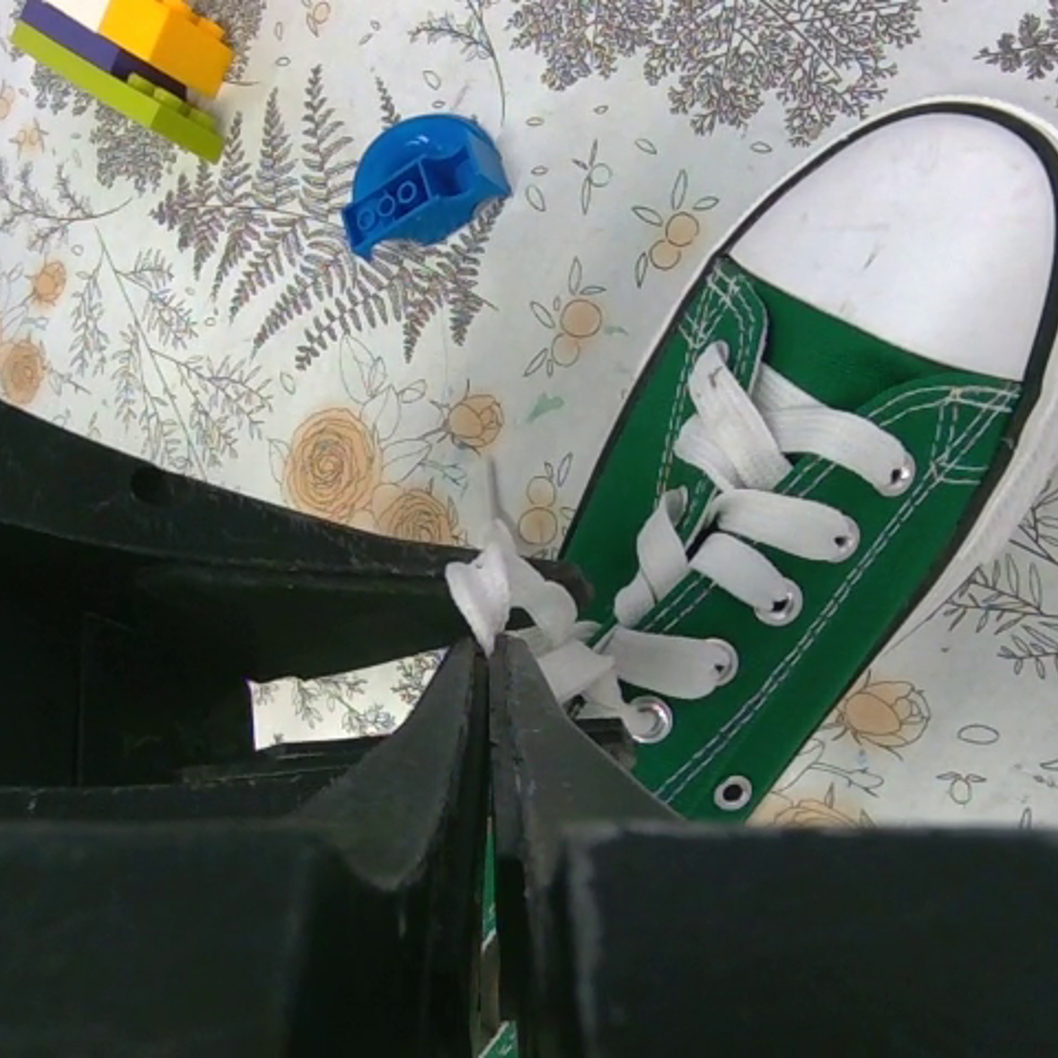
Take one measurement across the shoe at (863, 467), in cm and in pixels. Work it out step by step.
Real size ≈ 8.9 cm
Edges: (682, 303), (972, 567)
Size in the image = √((972 - 682)² + (567 - 303)²) = 392 px
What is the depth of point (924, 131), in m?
0.20
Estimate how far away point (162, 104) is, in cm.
32.4
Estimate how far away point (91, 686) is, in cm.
15.6
